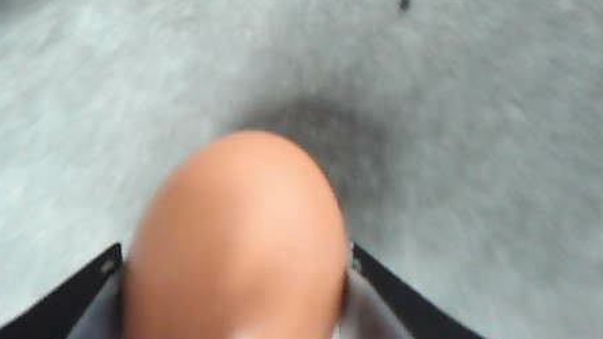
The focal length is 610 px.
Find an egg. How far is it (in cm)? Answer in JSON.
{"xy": [235, 268], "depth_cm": 10.0}
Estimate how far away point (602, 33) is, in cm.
13.4
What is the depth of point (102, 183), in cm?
15.4
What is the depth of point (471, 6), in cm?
13.7
